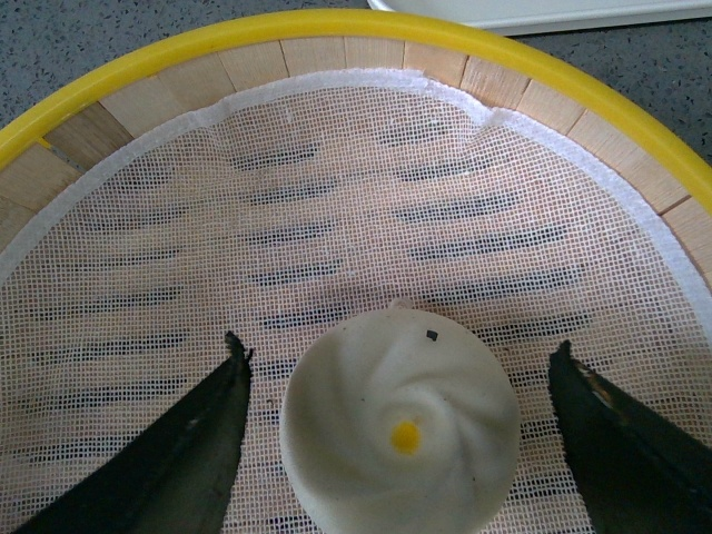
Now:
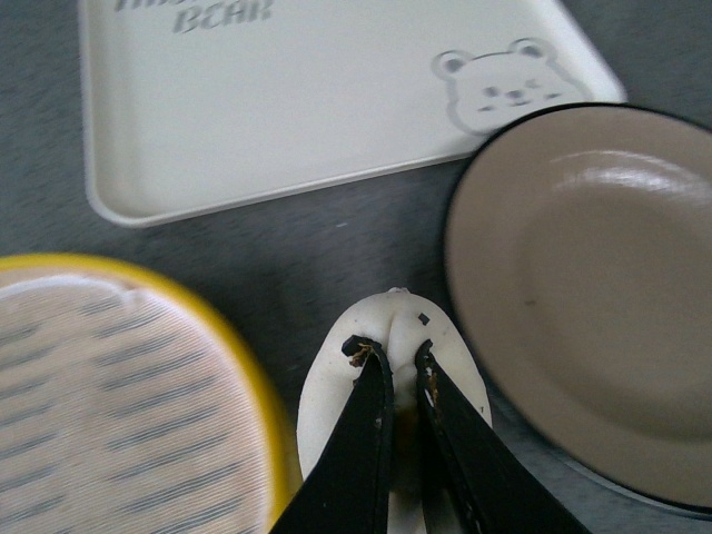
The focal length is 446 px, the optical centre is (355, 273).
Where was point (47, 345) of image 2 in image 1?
[330, 181]
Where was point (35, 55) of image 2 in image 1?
out of view
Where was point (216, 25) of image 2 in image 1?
out of view
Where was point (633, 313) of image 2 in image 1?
out of view
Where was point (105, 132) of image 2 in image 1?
out of view
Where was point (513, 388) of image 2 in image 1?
out of view
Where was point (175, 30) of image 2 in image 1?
out of view
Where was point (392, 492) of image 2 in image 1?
moved
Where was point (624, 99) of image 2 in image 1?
out of view
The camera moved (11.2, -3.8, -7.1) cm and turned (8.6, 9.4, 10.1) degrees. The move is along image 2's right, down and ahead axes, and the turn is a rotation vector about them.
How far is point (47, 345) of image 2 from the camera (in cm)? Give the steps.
In image 1: (330, 181)
Lens distortion: small
Corrected for the turn = (330, 181) rotated by (-8.6, -9.4, -10.1) degrees = (247, 260)
Disparity in x = 247 − 47 = 200 px
Pixels from centre = 247 − 355 = -108 px
Depth = (focal length × move right − pixels from centre × move ahead) ÷ disparity = (446 × 11.2 − (-108) × (-7.1)) ÷ 200 = (4995.2 − 766.8) ÷ 200 = 4228.4 ÷ 200 = 21.1 cm
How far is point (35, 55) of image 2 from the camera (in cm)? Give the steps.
In image 1: out of view, so can't triangulate
Depth ≈ 33.9 cm
